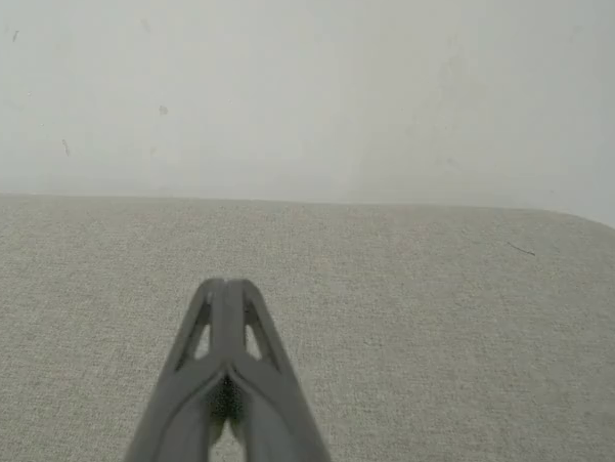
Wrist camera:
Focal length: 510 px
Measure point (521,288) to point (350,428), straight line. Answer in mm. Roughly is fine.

184 mm

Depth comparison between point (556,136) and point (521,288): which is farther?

point (556,136)

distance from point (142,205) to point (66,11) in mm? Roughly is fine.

228 mm

